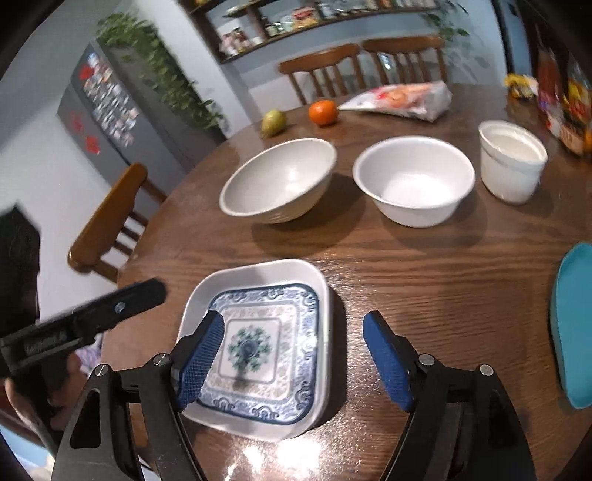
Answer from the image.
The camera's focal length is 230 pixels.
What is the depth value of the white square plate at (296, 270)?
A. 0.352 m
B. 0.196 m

B

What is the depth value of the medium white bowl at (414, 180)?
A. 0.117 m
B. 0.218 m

B

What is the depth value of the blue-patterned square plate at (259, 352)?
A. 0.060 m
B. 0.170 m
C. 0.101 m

B

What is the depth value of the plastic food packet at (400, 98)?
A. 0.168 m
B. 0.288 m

B

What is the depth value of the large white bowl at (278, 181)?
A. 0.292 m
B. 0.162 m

A

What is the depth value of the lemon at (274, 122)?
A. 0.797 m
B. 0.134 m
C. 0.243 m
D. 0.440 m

D

